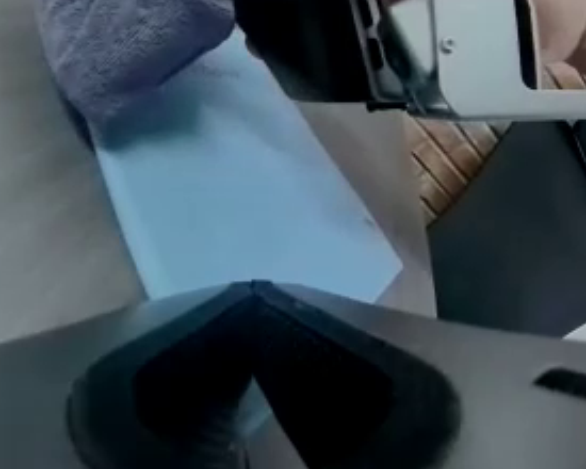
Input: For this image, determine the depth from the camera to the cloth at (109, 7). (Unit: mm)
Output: 83 millimeters
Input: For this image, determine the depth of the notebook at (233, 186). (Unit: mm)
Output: 149 millimeters
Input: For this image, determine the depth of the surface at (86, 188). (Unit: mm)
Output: 103 millimeters
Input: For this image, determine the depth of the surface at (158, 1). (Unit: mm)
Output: 82 millimeters
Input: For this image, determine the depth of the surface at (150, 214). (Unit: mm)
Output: 112 millimeters
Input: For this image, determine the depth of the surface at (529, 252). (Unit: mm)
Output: 550 millimeters
